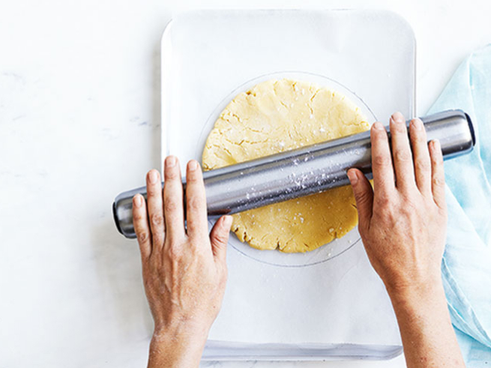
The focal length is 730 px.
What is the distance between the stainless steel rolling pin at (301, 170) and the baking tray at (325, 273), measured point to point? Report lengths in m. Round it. Straight line: 0.14 m.
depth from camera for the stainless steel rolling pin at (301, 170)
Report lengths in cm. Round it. It's about 73 cm away.
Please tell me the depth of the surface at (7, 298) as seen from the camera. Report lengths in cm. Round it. Somewhere near 81 cm.
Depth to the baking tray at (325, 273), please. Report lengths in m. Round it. Roughly 0.80 m from the viewpoint.
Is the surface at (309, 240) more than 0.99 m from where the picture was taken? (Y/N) N
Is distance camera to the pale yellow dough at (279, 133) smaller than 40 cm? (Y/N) N
